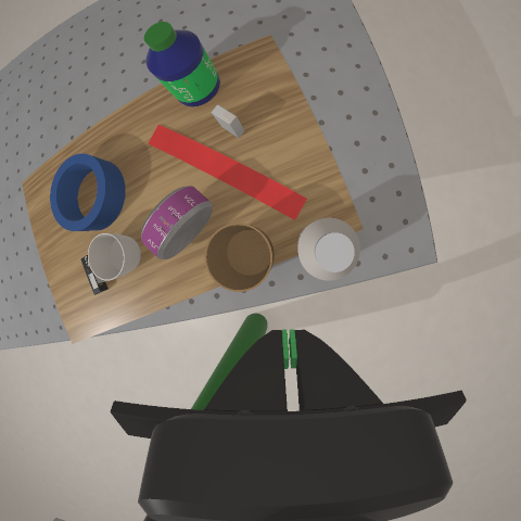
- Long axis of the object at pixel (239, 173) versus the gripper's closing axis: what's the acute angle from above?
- 29°
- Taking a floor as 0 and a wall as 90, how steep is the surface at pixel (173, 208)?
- 24°
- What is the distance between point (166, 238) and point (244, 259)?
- 0.103 m
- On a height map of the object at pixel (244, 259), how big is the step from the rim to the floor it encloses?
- 0.068 m
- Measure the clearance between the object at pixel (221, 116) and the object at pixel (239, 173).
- 0.027 m
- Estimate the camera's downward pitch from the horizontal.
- 81°
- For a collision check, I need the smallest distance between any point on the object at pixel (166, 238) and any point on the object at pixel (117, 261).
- 0.031 m
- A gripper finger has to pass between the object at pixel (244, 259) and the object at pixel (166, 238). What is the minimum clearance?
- 0.029 m
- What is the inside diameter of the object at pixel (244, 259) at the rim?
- 0.063 m
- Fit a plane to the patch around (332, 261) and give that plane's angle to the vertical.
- 90°
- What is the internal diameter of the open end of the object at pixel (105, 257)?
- 0.056 m
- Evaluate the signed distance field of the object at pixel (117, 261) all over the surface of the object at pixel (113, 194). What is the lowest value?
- 0.018 m
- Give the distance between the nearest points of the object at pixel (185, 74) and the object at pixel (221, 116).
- 0.039 m
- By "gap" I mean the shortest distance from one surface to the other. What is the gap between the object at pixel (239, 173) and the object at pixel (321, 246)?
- 0.014 m
